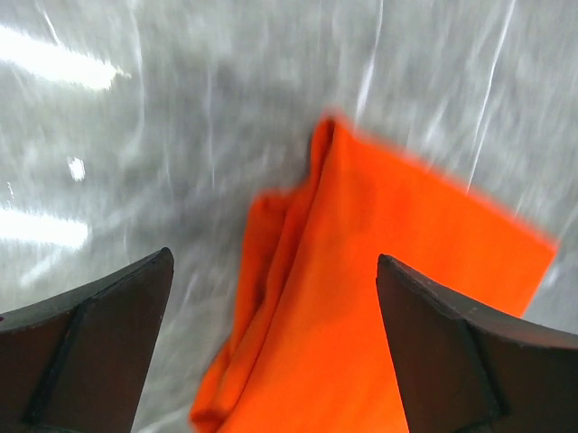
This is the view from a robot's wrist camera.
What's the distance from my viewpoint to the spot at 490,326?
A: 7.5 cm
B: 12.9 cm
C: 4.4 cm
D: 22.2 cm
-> A
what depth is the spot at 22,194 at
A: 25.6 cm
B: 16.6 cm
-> B
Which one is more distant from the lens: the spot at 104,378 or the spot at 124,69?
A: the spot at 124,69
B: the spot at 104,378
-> A
